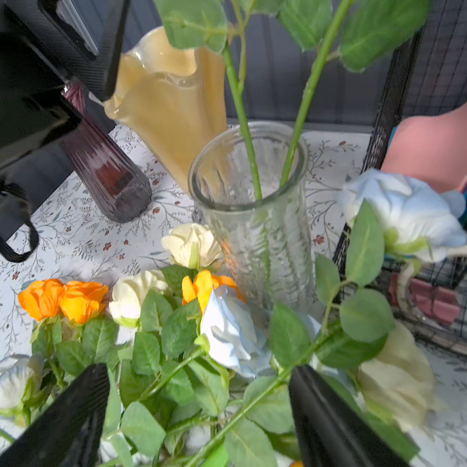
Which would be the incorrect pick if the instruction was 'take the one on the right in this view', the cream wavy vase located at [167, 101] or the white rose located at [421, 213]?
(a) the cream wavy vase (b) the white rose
(a) the cream wavy vase
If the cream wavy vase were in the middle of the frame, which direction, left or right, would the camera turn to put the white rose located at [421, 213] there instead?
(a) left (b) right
(b) right
